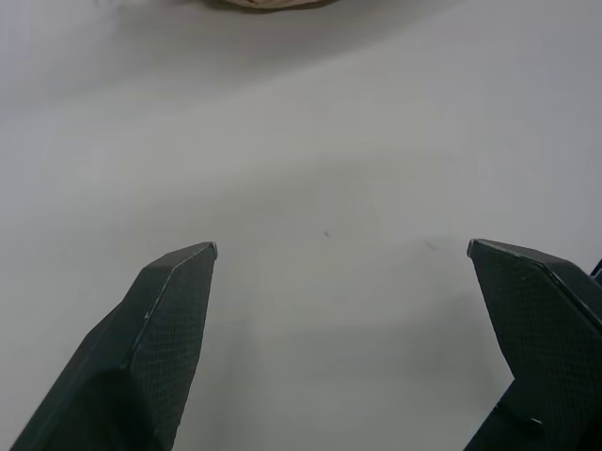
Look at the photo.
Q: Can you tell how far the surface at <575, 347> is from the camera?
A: 61 mm
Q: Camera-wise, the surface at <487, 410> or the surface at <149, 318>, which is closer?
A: The surface at <149, 318>
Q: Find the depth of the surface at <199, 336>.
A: 86 mm
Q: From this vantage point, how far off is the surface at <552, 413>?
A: 66 mm
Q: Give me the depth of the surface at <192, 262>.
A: 83 mm
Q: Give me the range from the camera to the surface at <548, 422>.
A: 67 mm
